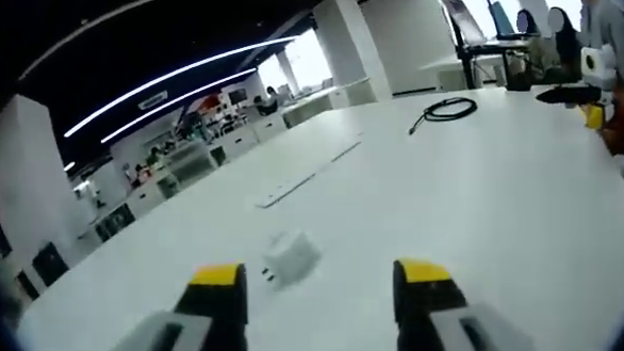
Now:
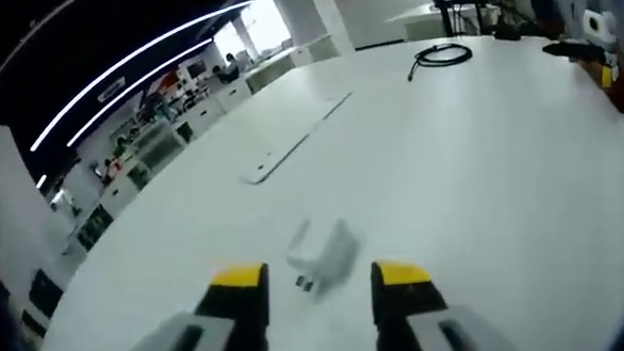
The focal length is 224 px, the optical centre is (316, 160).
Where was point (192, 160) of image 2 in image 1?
[219, 181]
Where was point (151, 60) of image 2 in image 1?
[195, 80]
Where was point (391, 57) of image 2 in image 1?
[403, 109]
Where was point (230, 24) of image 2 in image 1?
[274, 56]
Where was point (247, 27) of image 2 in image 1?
[291, 61]
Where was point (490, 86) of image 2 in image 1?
[479, 140]
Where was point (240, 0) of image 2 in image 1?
[284, 34]
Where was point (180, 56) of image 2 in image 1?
[223, 80]
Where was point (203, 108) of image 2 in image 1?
[239, 135]
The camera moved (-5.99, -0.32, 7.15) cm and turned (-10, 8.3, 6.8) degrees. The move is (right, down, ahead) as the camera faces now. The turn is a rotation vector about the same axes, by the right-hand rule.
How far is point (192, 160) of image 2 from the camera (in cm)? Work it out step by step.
Match in image 1: (219, 181)
Lens distortion: too large to triangulate
Estimated depth ≈ 59.9 cm
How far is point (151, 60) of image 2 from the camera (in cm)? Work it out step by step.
Match in image 1: (195, 80)
Lens distortion: too large to triangulate
Estimated depth ≈ 435.0 cm
